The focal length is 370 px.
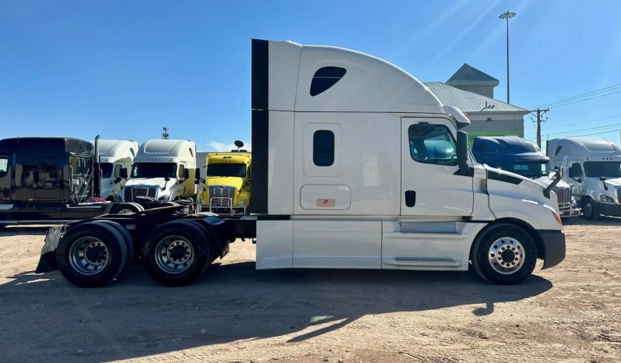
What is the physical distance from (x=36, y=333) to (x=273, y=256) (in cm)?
309

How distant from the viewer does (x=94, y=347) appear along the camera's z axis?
3922 millimetres

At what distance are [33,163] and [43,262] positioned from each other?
753cm

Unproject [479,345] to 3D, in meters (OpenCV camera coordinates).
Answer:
(1.80, 1.74, 3.96)

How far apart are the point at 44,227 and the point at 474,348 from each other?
14958 millimetres

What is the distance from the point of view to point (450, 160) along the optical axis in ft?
19.5

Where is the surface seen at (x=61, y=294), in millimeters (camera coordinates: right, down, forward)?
(-3803, 1720, 5688)

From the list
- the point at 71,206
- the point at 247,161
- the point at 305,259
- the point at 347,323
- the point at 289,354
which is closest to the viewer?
the point at 289,354

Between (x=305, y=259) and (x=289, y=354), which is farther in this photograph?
(x=305, y=259)

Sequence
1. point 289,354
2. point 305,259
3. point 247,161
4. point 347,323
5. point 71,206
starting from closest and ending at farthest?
point 289,354
point 347,323
point 305,259
point 71,206
point 247,161

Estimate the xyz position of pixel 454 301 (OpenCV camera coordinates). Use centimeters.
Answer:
(207, 171, 532)

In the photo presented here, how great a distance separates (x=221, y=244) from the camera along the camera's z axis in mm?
6352

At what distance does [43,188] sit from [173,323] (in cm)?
1039

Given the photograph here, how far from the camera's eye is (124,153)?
16.9m

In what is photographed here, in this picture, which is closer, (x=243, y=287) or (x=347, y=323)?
(x=347, y=323)

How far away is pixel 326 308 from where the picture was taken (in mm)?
5039

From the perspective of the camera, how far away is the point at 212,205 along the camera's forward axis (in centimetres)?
1303

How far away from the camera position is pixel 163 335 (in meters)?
4.20

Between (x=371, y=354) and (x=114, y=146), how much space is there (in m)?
16.2

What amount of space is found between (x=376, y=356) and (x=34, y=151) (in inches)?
512

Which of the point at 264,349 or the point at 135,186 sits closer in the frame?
the point at 264,349

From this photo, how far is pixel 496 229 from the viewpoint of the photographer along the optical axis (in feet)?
19.5

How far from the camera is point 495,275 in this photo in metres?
5.96
